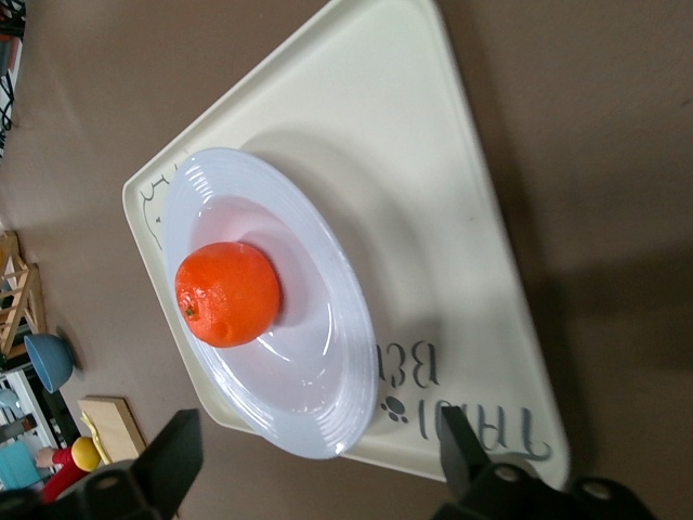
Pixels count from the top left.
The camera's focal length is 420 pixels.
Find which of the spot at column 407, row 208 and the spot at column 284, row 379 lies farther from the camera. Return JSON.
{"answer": "spot at column 284, row 379"}
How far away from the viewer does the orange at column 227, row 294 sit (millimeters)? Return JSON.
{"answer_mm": 271}
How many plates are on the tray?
Just one plate.
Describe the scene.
A shiny orange fruit sits on a white oval-looking plate, which rests on a cream tray with dark lettering and a paw print. The tray is on a brown surface, with a blue bowl, a wooden rack and other colourful items off to the left. Dark gripper fingers show at the bottom edge.
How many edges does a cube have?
A cube has twelve edges.
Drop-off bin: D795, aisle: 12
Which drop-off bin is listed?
The drop-off bin listed is D795.
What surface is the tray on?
A plain brown surface.
